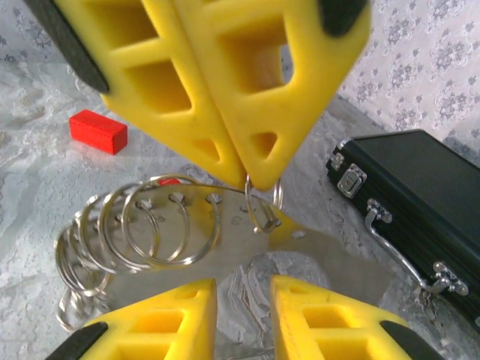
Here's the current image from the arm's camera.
Operator: Is the statement 'the small red block near x=99, y=131 is to the left of the gripper, as the camera sees it' false or true? Answer in JSON.
Robot: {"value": "true"}
Operator: Would nudging the camera leftward bring the small red block near x=99, y=131 closer to the middle of the view? Answer in JSON.
Robot: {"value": "yes"}
